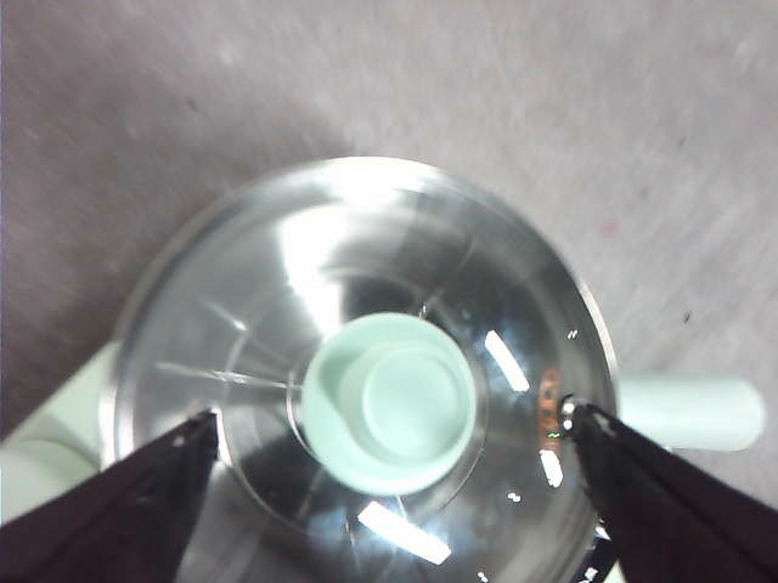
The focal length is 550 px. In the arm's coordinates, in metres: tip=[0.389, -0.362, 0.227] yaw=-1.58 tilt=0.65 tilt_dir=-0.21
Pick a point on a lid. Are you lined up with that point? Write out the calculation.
Lid: at (328, 243)
Spot straight below the gripper: (398, 425)
Offset right in the image ≈ -0.017 m
Offset up in the image ≈ 0.062 m
Image right, in the arm's axes = (cos(yaw), sin(yaw)) = (cos(-1.58), sin(-1.58)) = (-0.009, -1.000)
Image up, in the arm's axes = (-sin(yaw), cos(yaw)) = (1.000, -0.009)
Move = offset right × image right + offset up × image up = -0.017 × (-0.009, -1.000) + 0.062 × (1.000, -0.009) = (0.062, 0.016) m
New position = tip + move = (0.389, -0.362) + (0.062, 0.016) = (0.451, -0.346) m
Length of the move = √(0.062² + 0.016²) = 0.064 m
Lined up (within 0.02 m)? 0.064 ≥ 0.02, so no
